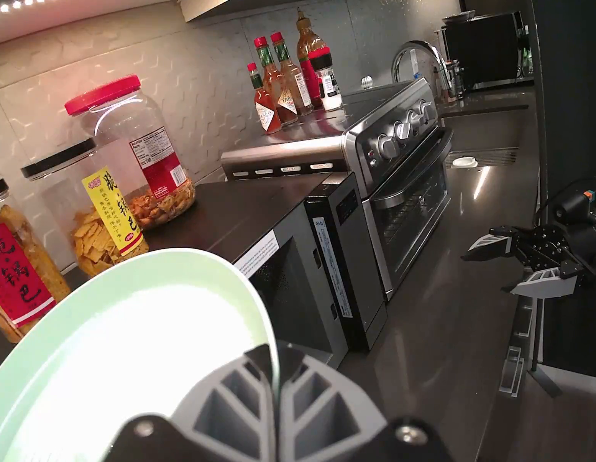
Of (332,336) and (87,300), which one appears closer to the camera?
(87,300)

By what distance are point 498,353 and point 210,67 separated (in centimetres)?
80.6

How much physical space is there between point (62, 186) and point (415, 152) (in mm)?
594

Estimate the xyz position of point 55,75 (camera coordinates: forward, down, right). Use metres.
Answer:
(0.566, -0.262, -0.398)

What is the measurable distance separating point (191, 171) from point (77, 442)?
2.297 ft

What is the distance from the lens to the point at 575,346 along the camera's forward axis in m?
1.240

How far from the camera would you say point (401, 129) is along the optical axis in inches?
26.57

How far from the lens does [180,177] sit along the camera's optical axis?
60.0 cm

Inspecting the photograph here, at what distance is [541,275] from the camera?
16.15 inches

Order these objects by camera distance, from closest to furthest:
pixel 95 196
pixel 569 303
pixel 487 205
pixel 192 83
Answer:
pixel 95 196, pixel 192 83, pixel 487 205, pixel 569 303

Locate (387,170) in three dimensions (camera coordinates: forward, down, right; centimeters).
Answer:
(64.7, -10.5, 15.5)

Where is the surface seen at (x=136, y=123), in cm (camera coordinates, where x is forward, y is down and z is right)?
(54.5, -16.5, -24.1)

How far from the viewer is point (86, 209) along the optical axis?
0.438 m

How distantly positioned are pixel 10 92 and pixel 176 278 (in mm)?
555

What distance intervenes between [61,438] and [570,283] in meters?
0.490

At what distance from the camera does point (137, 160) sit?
54.2cm

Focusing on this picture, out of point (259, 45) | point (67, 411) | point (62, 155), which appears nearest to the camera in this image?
point (67, 411)

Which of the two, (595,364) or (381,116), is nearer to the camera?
(381,116)

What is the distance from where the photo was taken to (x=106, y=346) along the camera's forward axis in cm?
18.3

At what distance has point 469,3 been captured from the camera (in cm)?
270.2

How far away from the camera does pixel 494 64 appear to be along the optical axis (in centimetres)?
186.6

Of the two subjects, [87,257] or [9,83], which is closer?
[87,257]

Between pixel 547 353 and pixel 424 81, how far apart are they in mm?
1161
